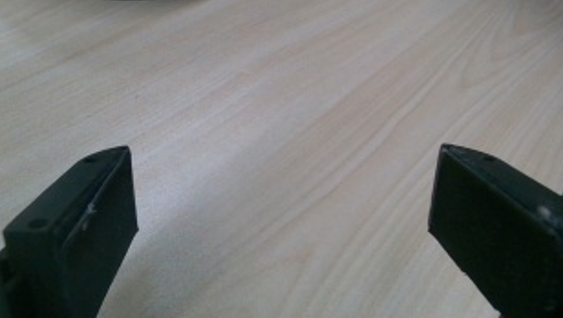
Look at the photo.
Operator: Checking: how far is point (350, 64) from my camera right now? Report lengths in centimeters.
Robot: 20.5 centimeters
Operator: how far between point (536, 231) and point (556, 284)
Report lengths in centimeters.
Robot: 0.8 centimeters
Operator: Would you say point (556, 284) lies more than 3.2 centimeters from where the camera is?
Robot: yes
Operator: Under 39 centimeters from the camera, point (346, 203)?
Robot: yes
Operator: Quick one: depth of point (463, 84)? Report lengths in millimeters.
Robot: 227 millimeters
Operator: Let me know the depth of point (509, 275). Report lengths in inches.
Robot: 3.0 inches
